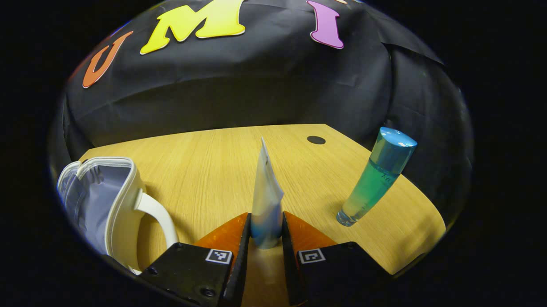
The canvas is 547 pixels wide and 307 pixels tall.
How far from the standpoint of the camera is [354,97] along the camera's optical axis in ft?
1.43

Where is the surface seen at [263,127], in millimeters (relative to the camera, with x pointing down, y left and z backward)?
(-90, 31, -425)

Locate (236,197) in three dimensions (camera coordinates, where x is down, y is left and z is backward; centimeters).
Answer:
(6.9, 5.1, -18.3)

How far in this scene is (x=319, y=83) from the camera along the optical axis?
399mm

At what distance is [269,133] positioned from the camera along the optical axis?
0.39 metres

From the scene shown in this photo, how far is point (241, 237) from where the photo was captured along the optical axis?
8.7 cm

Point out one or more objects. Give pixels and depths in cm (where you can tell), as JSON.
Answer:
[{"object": "tall teal bottle", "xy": [374, 177], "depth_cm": 9.8}, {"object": "small white suitcase", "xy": [113, 201]}, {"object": "pale blue-white squeeze tube", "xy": [265, 201]}, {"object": "wooden table", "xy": [207, 165], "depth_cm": 24.2}]

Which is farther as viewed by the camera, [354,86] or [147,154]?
[354,86]

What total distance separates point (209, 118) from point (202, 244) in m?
0.39

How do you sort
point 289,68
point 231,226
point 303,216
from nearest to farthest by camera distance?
point 231,226
point 303,216
point 289,68

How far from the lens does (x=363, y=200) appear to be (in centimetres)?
11.4

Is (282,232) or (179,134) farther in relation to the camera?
(179,134)

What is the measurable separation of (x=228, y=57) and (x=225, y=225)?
421mm

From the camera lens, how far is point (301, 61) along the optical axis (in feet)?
1.12

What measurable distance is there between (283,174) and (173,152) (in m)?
0.26

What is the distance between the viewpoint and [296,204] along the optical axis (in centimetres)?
17.6

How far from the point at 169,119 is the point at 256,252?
1.444 ft

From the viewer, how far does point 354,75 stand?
0.38 meters
